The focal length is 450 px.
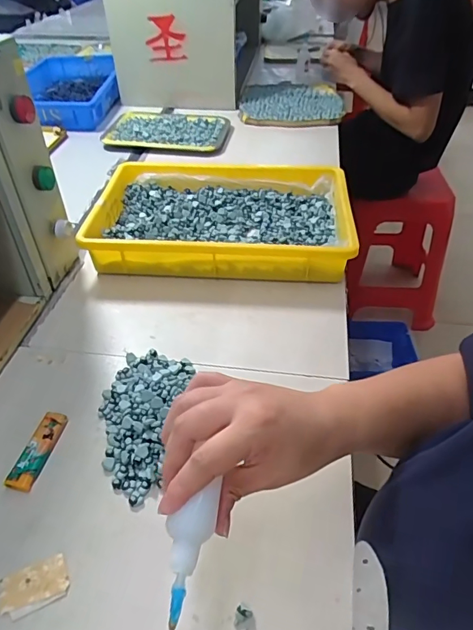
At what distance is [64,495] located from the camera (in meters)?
0.393

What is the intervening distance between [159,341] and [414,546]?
13.93 inches

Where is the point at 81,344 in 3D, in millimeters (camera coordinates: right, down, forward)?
(-185, 36, 538)

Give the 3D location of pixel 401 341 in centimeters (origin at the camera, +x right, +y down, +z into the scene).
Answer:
(59.4, 9.8, 161.9)

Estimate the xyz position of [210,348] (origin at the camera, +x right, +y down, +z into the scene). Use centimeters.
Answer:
(-3.1, 4.0, 52.6)

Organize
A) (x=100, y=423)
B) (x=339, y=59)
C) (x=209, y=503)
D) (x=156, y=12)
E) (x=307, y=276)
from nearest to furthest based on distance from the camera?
(x=209, y=503) < (x=100, y=423) < (x=307, y=276) < (x=156, y=12) < (x=339, y=59)

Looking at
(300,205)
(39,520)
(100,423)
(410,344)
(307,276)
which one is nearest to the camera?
(39,520)

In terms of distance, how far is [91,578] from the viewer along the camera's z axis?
34.4 centimetres

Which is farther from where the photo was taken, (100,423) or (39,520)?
(100,423)

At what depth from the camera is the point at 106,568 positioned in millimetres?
349

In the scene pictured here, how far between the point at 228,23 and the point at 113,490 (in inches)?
40.41

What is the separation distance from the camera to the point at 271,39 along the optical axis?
5.453 ft

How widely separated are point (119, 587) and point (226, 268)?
394 mm

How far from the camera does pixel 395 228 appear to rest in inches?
72.72

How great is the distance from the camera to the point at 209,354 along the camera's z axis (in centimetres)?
52.1

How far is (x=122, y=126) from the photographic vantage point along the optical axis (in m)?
1.017

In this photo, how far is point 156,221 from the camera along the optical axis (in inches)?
27.64

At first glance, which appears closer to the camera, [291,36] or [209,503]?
[209,503]

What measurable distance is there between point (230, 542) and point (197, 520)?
0.111 meters

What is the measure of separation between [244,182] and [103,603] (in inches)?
24.68

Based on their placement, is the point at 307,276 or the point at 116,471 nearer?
the point at 116,471

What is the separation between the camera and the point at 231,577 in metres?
0.339

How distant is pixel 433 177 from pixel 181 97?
0.842 meters
